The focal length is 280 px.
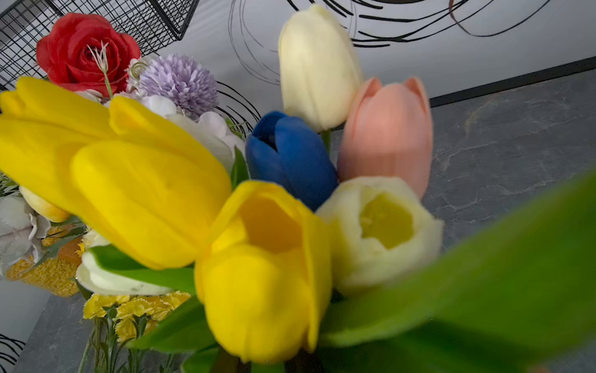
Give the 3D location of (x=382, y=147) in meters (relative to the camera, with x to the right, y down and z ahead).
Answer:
(0.026, -0.012, 0.092)

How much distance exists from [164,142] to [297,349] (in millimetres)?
59

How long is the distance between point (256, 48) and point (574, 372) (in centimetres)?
50.8

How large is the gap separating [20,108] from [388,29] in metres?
0.455

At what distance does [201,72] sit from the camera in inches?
7.98

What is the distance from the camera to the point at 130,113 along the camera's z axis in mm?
69

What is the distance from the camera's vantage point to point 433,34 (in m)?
0.422

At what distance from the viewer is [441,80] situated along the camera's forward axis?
47.6 cm

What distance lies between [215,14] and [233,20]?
29 millimetres

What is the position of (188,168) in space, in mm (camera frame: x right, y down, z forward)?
(-29, -4, 70)

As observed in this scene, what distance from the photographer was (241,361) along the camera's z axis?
0.068m

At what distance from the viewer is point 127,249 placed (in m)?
0.070

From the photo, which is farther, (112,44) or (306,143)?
(112,44)

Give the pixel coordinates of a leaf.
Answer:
(502, 265)

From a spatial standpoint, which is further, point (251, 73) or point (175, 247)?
point (251, 73)

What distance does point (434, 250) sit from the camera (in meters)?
0.079

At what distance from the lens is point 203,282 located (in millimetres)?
71

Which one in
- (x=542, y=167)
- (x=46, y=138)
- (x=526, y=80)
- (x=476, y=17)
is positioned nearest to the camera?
(x=46, y=138)

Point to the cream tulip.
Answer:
(381, 230)
